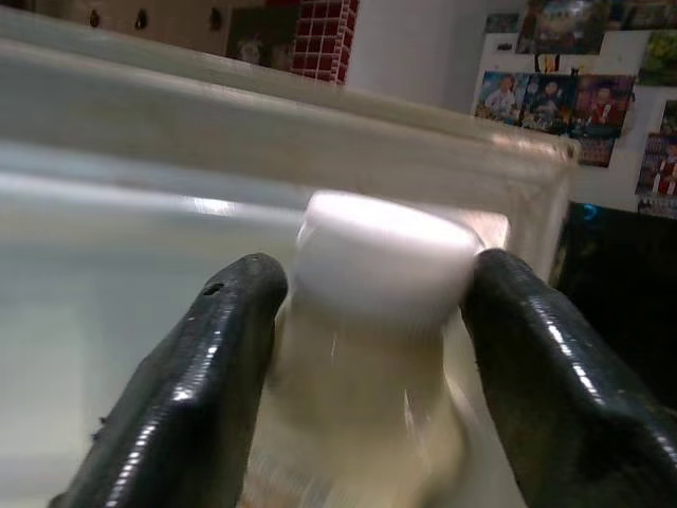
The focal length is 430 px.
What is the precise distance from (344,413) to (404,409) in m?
0.01

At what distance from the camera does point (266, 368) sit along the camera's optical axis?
87mm

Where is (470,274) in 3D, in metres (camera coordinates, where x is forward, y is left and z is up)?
(0.089, -0.027, -0.005)

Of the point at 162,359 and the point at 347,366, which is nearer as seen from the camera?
the point at 162,359

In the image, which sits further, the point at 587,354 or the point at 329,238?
the point at 329,238

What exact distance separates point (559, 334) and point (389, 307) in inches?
1.29

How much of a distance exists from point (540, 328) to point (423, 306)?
2.5 centimetres

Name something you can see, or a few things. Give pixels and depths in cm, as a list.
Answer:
- white-capped pale bottle [380, 316]: 8.8 cm

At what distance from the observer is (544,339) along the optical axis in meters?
0.07

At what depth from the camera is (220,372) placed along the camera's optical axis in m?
0.06

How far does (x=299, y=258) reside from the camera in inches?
3.62

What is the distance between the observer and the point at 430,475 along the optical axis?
3.63 inches

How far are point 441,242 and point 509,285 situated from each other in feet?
0.05

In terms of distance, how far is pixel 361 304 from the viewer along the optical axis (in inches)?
3.46

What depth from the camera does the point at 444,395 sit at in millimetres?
87

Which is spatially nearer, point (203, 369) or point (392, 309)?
point (203, 369)

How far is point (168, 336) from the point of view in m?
0.07

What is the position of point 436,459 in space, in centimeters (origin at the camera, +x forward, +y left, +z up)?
(9.1, -2.1, -4.5)
